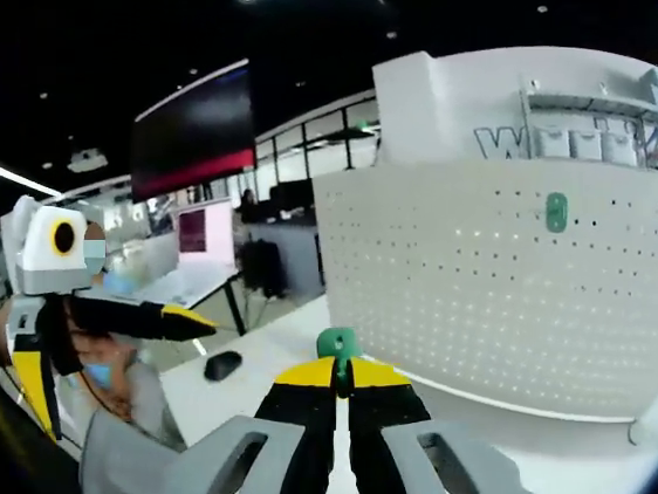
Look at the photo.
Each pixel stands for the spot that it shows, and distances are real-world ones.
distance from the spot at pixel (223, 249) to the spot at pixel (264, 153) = 538.6 cm
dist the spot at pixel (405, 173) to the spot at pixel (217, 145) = 55.0 cm
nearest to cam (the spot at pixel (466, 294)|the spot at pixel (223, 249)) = the spot at pixel (466, 294)
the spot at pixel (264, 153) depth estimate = 552.3 cm
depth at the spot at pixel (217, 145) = 61.3 cm
